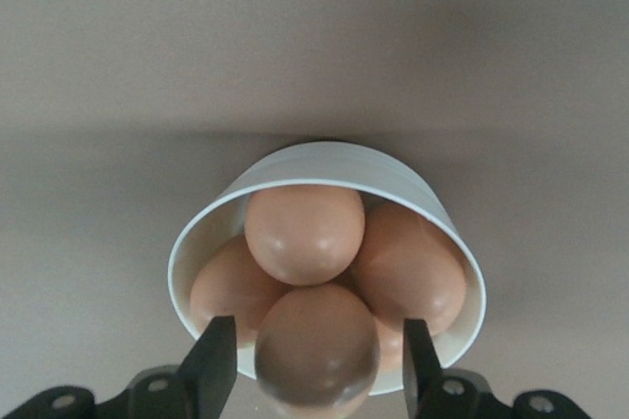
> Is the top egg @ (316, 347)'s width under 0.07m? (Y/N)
Y
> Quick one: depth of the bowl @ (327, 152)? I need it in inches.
Depth: 6.7in.
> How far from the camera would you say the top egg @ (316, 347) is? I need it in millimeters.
Close to 147mm.
